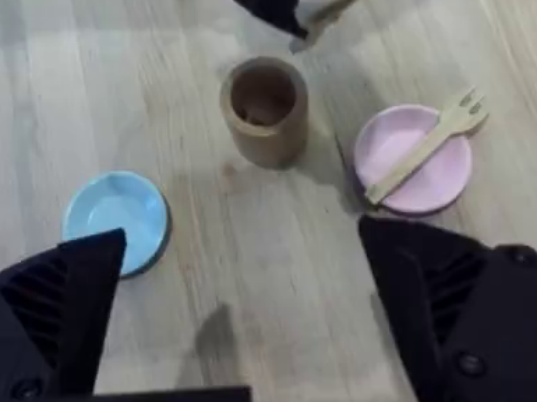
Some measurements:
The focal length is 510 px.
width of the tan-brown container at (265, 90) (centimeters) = 5.5
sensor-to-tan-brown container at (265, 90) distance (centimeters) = 36.2
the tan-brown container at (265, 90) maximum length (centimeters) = 7.7
